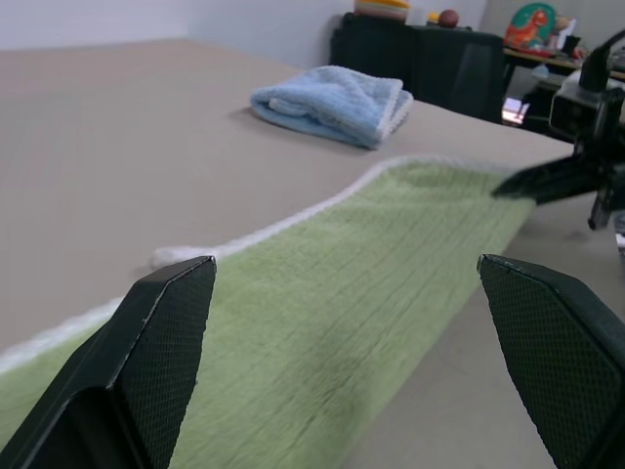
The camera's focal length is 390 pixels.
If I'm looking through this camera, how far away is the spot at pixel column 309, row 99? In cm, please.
Its depth is about 42.0 centimeters.
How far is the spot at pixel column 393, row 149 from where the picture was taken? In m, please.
0.427 meters or so.
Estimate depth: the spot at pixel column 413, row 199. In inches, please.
Somewhere near 11.6 inches.
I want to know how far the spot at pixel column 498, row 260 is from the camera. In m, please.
Looks like 0.095 meters.
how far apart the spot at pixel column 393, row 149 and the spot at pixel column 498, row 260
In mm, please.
Looks like 350 millimeters.
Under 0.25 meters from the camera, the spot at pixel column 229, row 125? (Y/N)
N
